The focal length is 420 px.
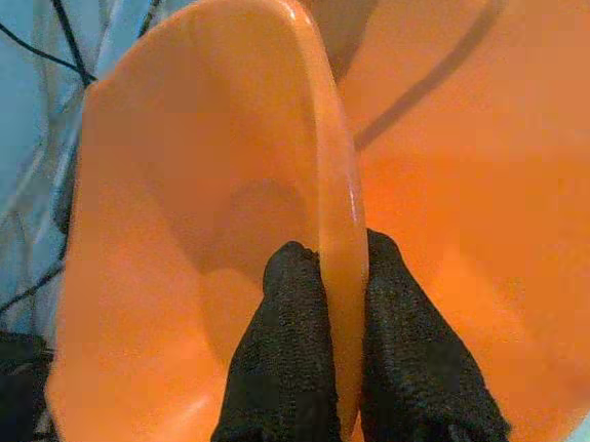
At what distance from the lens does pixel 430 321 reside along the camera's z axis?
6.5cm

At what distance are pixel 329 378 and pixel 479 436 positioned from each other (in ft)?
0.07

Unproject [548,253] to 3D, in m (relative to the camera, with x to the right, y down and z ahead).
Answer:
(0.067, 0.009, 0.108)

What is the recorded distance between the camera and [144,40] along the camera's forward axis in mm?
159

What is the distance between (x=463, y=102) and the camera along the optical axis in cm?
14.2

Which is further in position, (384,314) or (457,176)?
(457,176)

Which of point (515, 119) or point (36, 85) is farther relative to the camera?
point (36, 85)

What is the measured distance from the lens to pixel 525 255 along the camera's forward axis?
11.2cm

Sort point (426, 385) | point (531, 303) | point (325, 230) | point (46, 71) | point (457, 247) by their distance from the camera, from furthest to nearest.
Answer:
point (46, 71) → point (457, 247) → point (531, 303) → point (325, 230) → point (426, 385)

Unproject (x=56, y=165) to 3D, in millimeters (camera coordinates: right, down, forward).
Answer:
(-252, -58, 440)

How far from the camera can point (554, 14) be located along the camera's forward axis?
0.400ft

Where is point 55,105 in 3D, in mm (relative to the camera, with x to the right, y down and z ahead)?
(-240, -116, 417)

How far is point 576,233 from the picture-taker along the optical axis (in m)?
0.10

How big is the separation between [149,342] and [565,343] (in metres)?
0.18

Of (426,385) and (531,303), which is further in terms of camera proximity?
(531,303)

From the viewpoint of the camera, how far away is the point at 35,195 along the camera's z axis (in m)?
0.44

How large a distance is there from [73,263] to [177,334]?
0.07 metres

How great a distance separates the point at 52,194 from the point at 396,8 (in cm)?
41.6

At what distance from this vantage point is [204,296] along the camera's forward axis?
0.692ft

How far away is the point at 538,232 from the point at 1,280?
1.715 feet

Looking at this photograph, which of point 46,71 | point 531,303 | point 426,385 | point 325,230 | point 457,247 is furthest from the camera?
point 46,71

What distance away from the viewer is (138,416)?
194 millimetres
